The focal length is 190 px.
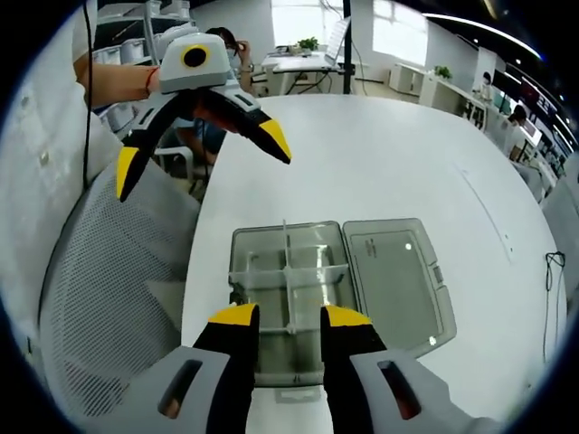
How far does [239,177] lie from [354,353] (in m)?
0.317

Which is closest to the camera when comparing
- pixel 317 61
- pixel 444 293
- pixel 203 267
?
pixel 444 293

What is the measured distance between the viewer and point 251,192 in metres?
0.301

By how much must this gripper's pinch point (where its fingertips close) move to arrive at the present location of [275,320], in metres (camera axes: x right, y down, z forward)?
(-0.020, 0.044, 0.059)

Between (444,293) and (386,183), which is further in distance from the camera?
(386,183)

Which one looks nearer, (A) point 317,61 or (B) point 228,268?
(B) point 228,268

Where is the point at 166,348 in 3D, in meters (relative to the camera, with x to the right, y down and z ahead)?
(-0.153, 0.157, 0.160)

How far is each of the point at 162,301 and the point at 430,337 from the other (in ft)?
1.045

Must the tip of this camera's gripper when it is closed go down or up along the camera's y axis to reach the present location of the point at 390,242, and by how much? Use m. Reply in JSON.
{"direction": "up", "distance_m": 0.036}

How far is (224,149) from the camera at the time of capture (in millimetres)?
390

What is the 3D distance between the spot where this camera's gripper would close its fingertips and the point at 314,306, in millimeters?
76

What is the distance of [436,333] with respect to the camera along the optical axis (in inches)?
5.24

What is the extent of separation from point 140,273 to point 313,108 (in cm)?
57.8

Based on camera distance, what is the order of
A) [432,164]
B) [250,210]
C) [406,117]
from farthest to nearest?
[406,117] > [432,164] > [250,210]

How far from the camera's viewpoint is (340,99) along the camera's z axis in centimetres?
56.1

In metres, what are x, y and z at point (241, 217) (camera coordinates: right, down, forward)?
(-0.071, -0.005, 0.271)

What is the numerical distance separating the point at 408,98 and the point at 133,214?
470.6 centimetres

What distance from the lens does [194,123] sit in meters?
0.780

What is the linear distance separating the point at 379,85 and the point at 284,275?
16.714ft

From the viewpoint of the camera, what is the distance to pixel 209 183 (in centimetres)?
32.5

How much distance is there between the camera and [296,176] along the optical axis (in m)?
0.316

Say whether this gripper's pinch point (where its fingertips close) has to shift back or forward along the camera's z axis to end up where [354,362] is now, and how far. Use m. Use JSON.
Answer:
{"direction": "back", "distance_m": 0.071}

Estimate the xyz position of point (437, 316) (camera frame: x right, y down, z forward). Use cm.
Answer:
(16.3, 10.6, 14.5)

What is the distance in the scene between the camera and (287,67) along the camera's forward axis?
0.576 metres

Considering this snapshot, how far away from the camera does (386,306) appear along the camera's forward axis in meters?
0.162

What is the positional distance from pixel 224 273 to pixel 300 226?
11.1 cm
